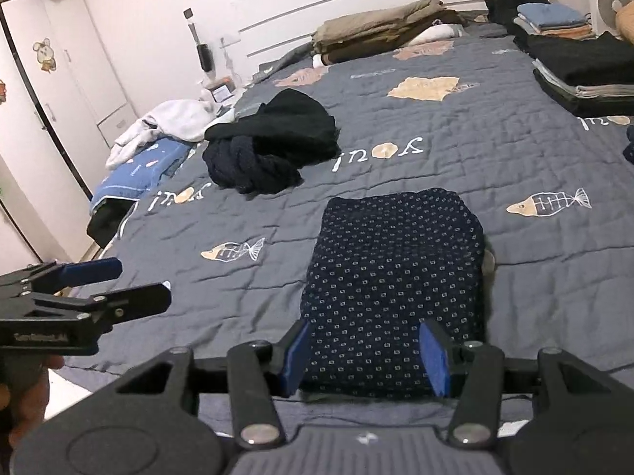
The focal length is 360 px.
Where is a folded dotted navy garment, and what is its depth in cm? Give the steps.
Position in the image: (395, 276)
Endpoints: (303, 292), (486, 294)
Size in the image = √((486 - 303)² + (294 - 292)²) = 183 px
True size ≈ 21.5 cm
Depth = focal length × true size / size in the image = 360 × 21.5 / 183 = 42.3 cm
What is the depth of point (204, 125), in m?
1.264
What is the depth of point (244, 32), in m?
1.712
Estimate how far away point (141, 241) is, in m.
0.762
